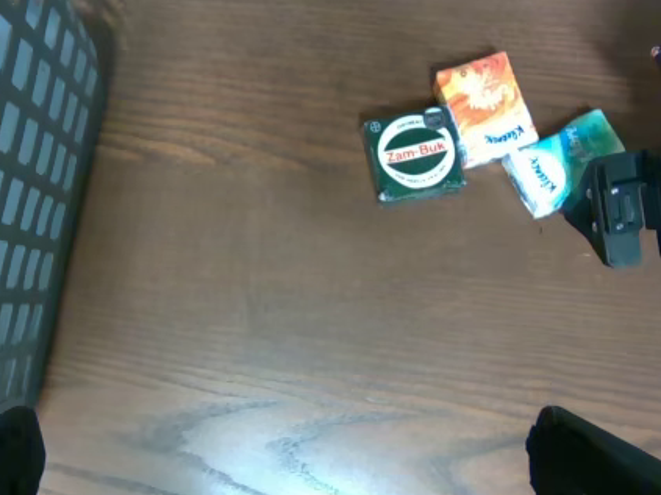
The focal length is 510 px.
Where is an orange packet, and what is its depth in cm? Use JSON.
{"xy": [483, 106], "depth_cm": 36.9}
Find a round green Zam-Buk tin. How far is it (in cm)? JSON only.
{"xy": [418, 156], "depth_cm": 37.1}
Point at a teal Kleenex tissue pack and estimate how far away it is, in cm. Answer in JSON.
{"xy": [553, 161], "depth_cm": 35.6}
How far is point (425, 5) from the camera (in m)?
0.411
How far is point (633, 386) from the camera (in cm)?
36.5
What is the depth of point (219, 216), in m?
0.400
